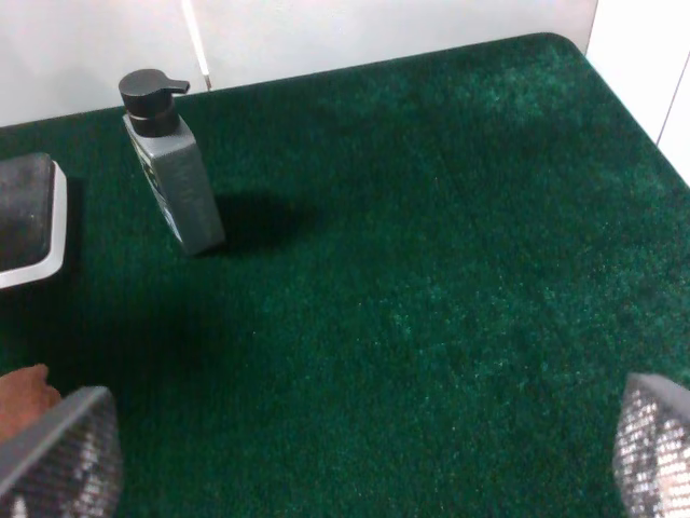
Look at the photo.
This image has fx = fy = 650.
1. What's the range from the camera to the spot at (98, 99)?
about 65.4 centimetres
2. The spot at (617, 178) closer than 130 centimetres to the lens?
yes
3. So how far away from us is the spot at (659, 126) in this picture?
about 59.7 centimetres
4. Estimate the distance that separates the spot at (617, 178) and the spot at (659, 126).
about 10.7 centimetres
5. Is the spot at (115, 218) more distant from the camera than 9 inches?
yes
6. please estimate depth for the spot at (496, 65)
about 65.4 centimetres
